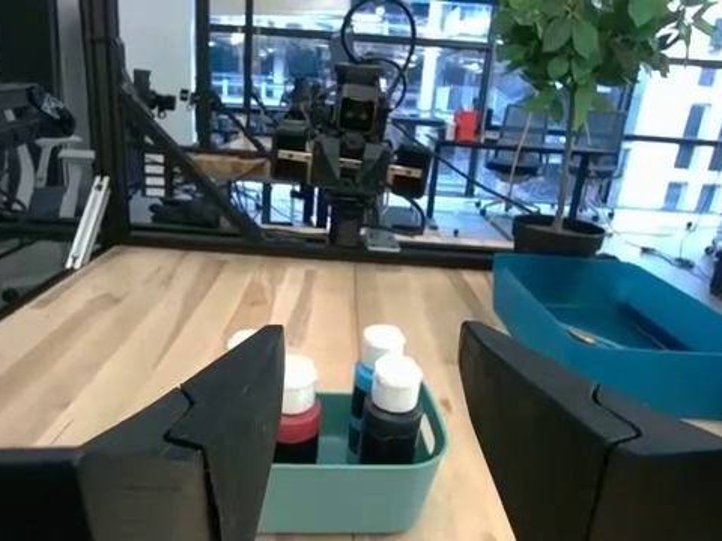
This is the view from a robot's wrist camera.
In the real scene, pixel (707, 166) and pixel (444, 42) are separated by 245.8 cm, point to point.
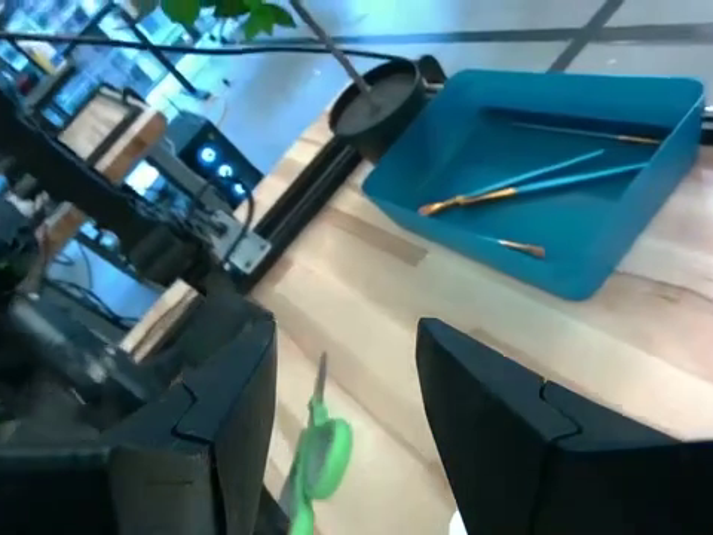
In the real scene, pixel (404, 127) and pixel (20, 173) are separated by 40.3 cm, point to point.
